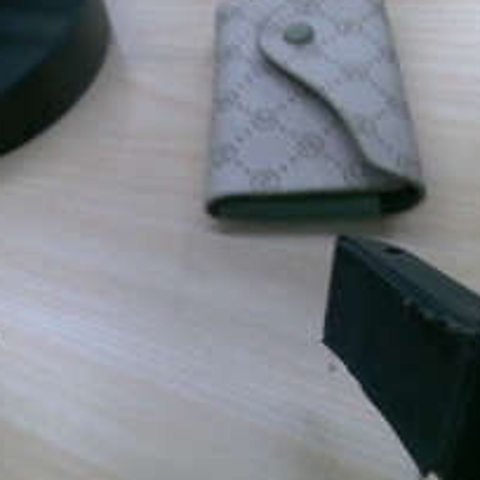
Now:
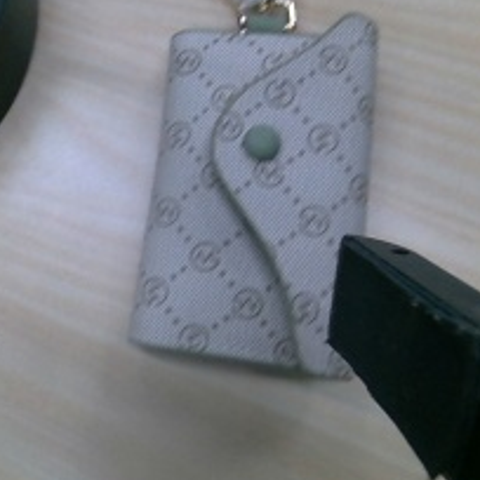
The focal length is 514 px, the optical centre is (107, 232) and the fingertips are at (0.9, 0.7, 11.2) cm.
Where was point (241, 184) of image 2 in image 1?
[287, 58]
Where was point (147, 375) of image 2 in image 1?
[225, 253]
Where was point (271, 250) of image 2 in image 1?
[322, 92]
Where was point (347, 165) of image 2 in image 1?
[373, 39]
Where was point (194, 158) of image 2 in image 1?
[244, 62]
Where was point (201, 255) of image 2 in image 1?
[261, 118]
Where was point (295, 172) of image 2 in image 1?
[330, 48]
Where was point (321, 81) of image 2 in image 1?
out of view
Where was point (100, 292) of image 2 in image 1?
[174, 194]
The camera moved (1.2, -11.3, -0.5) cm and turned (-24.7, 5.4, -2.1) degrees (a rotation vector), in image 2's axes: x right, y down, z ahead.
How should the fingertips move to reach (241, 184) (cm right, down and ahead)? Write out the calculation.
Same point in image 1: (287, 58)
Lens distortion: small
Without the rotation = (287, 58) rotated by (24.7, -5.4, 2.1) degrees = (290, -232)
Shift in y = -232 - 184 = -416 px
Pixels from centre = -232 - 232 = -464 px
Depth = (focal length × move down - pixels from centre × move ahead) / shift = (514 × (-11.3) - (-464) × (-0.5)) / (-416) = (-5808.2 - 232) / (-416) = -6040.2 / (-416) = 14.5 cm
Right of the camera = (x - centre x) × depth / focal length = (241 - 107) × 14.5 / 514 = 3.8 cm
Down from the camera = (y - centre y) × depth / focal length = (184 - 232) × 14.5 / 514 = -1.4 cm
Offset = (right, down, depth) - fingertips = (3.8, -1.4, 14.5) - (0.9, 0.7, 11.2) = (2.9, -2.1, 3.3) cm
Would the fingertips close on that exact spot? no
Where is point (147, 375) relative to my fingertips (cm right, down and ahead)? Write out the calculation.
Same point in image 1: (225, 253)
Lens distortion: small
Without the rotation = (225, 253) rotated by (24.7, -5.4, 2.1) degrees = (185, 26)
Shift in y = 26 - 375 = -349 px
Pixels from centre = 26 - 232 = -206 px
Depth = (focal length × move down - pixels from centre × move ahead) / shift = (514 × (-11.3) - (-206) × (-0.5)) / (-349) = (-5808.2 - 103) / (-349) = -5911.2 / (-349) = 16.9 cm
Right of the camera = (x - centre x) × depth / focal length = (147 - 107) × 16.9 / 514 = 1.3 cm
Down from the camera = (y - centre y) × depth / focal length = (375 - 232) × 16.9 / 514 = 4.7 cm
Offset = (right, down, depth) - fingertips = (1.3, 4.7, 16.9) - (0.9, 0.7, 11.2) = (0.4, 4.0, 5.7) cm
Would the fingertips close on that exact spot? no
